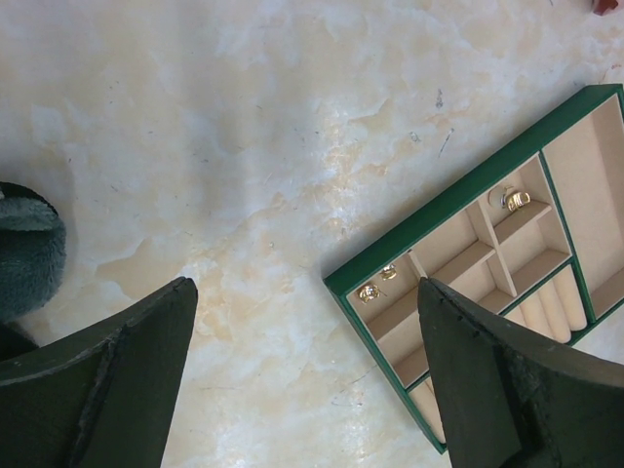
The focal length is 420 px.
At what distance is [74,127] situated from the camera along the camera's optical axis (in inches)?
7.30

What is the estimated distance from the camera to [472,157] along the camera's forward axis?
26.1 cm

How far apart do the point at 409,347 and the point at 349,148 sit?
0.455 feet

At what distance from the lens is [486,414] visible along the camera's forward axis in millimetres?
93

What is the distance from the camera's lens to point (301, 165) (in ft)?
0.740

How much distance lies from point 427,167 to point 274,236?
100 mm

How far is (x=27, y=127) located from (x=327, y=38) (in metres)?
0.145

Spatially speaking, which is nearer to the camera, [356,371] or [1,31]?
[1,31]

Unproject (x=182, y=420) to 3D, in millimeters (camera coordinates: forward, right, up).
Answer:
(244, -76, -109)

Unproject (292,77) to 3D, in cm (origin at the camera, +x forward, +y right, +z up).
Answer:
(21.2, -1.0, 7.9)

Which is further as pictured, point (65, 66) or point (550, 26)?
point (550, 26)

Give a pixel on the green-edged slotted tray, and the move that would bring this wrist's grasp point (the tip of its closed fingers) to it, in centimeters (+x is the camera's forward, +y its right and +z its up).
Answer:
(461, 200), offset (9.6, 8.9, 3.9)

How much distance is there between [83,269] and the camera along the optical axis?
20.3 centimetres

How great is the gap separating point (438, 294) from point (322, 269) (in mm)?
124

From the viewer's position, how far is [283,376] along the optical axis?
10.19 inches

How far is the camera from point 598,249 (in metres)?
0.321

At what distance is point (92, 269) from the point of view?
205mm
